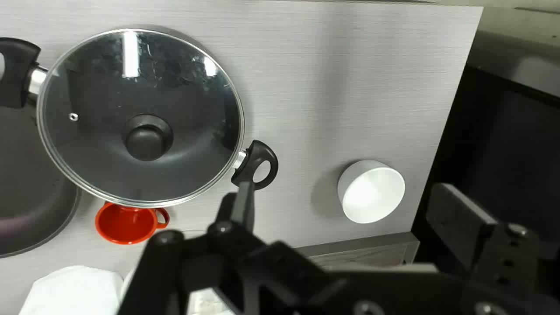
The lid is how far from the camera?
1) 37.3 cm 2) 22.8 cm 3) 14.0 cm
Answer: 1
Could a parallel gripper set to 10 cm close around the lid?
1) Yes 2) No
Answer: 2
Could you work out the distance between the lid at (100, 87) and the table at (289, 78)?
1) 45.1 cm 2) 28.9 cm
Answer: 2
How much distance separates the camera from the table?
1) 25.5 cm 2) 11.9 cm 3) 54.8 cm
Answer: 3
